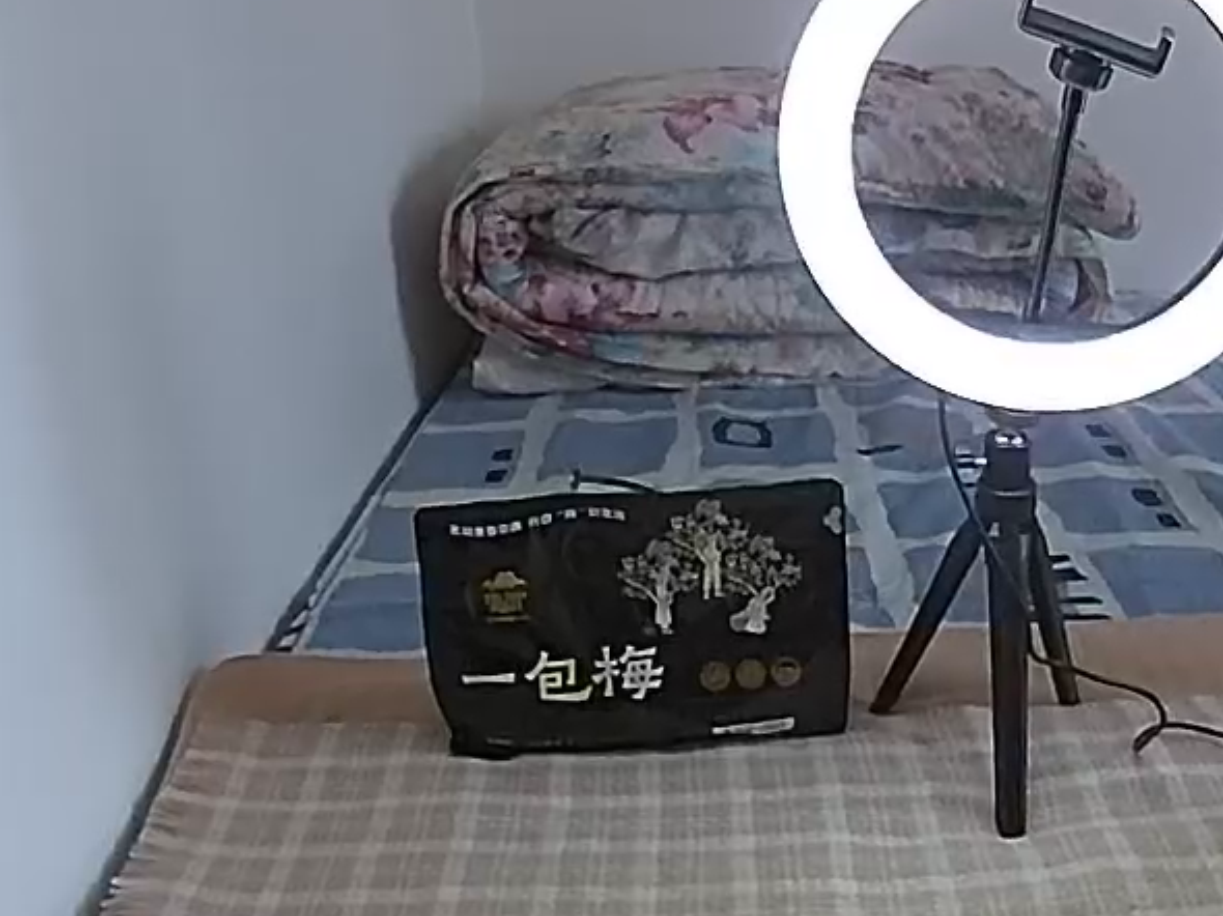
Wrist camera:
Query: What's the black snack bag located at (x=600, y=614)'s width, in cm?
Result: roughly 14.5 cm
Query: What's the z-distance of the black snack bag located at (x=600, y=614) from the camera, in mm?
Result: roughly 697 mm
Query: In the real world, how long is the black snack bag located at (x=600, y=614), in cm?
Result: roughly 23.3 cm
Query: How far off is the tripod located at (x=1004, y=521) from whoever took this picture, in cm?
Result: roughly 65.4 cm
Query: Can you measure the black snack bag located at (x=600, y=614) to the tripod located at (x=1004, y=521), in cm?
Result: roughly 22.4 cm
